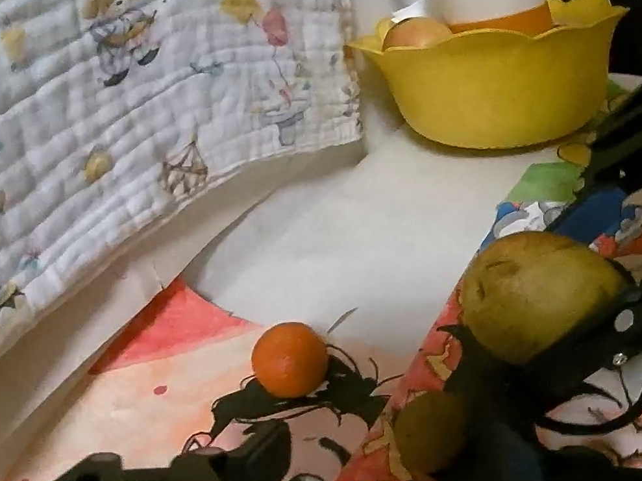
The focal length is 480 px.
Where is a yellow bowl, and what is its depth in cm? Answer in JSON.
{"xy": [495, 82], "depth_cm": 27.8}
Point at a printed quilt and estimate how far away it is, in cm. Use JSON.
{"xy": [60, 89], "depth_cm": 16.2}
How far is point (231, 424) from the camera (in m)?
0.207
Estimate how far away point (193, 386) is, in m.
0.230
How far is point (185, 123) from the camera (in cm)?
22.3
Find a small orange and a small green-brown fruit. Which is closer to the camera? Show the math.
Small orange: at (289, 358), depth ≈ 19.9 cm
Small green-brown fruit: at (433, 430), depth ≈ 15.9 cm
Compare the depths: 15.9 < 19.9
Closer to the camera: small green-brown fruit
